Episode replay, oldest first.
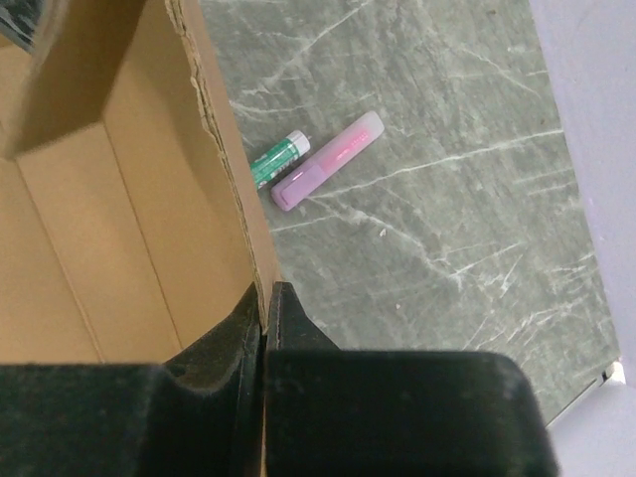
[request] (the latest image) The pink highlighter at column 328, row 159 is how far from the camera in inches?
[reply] 14
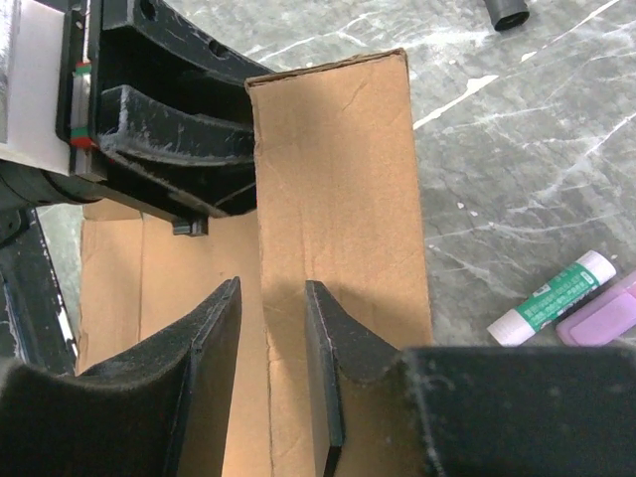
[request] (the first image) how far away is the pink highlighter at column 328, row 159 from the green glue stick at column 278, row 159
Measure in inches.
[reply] 2
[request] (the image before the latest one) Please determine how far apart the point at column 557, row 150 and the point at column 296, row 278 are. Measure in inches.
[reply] 13
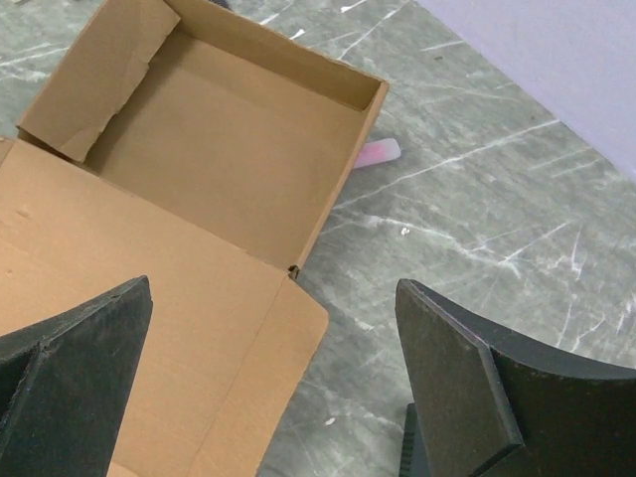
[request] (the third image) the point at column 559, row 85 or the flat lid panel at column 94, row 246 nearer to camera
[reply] flat lid panel at column 94, row 246
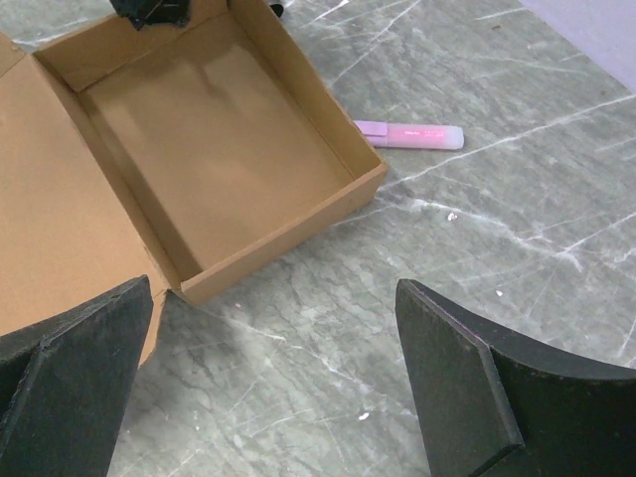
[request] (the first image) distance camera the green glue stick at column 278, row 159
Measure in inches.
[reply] 13
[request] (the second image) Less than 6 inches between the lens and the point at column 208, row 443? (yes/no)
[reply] yes
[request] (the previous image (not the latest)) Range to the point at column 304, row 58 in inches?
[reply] 16
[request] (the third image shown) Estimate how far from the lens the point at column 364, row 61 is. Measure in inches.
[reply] 20
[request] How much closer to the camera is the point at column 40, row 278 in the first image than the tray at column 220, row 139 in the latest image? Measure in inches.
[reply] 5
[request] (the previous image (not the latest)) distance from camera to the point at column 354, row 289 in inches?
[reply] 15
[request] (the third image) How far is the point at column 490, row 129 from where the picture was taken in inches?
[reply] 20
